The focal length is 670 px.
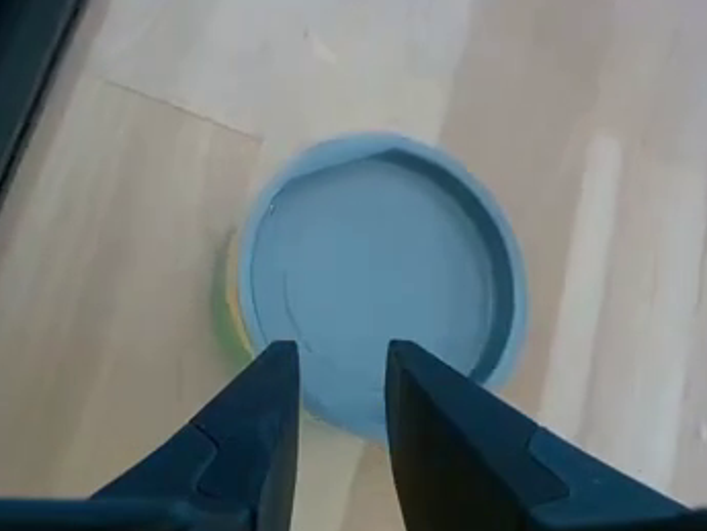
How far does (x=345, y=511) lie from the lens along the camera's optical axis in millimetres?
161

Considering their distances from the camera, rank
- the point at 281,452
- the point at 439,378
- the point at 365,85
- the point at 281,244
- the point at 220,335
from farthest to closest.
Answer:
the point at 365,85, the point at 220,335, the point at 281,244, the point at 439,378, the point at 281,452

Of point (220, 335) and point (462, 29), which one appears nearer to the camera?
point (220, 335)

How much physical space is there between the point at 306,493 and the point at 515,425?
0.307 feet

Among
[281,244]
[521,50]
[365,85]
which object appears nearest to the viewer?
[281,244]

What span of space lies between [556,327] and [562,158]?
50mm

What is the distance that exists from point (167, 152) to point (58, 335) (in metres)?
0.051

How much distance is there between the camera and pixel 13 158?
14.0cm

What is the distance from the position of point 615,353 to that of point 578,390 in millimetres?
17

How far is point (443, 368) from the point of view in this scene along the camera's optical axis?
0.313ft

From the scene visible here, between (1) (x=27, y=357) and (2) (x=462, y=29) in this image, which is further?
(2) (x=462, y=29)

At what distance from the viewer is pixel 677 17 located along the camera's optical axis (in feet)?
0.751

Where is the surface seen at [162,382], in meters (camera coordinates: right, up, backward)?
(-0.044, -0.027, -0.150)

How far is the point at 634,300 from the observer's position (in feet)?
0.666

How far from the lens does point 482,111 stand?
19.5 centimetres

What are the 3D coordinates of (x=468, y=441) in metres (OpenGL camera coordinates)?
(0.012, -0.019, -0.072)

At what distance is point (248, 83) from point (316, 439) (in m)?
0.092

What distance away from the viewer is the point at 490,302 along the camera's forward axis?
0.152 metres

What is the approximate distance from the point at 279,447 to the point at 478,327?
0.087 m

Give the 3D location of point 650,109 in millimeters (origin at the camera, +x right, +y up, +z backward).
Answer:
(92, 49, -218)

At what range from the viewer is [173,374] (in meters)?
0.151

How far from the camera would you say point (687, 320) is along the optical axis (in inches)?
8.21

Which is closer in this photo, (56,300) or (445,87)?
(56,300)
